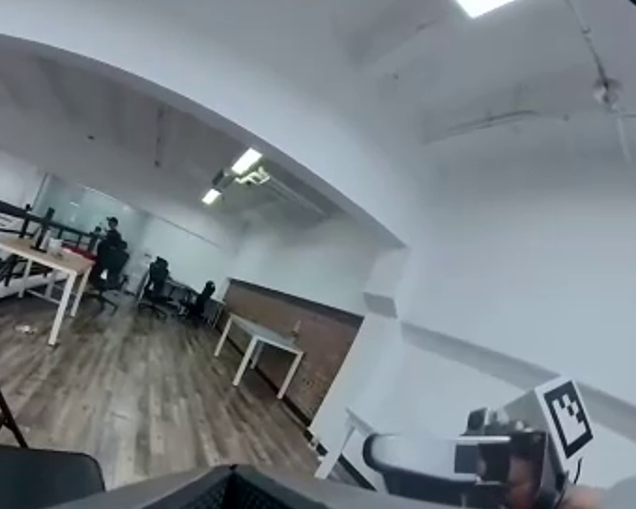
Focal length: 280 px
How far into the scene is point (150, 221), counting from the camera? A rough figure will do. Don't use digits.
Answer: five hundred fifty-nine centimetres
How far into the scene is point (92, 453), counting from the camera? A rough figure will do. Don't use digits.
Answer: eighty-six centimetres
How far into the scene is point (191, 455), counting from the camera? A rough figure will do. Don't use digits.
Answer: one hundred thirty-three centimetres
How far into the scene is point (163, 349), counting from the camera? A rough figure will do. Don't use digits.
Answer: three hundred fourteen centimetres
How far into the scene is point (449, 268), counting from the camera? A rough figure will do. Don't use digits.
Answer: two hundred forty-six centimetres
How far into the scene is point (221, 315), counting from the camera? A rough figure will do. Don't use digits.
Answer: six hundred nineteen centimetres
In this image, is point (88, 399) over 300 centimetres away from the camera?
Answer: nope
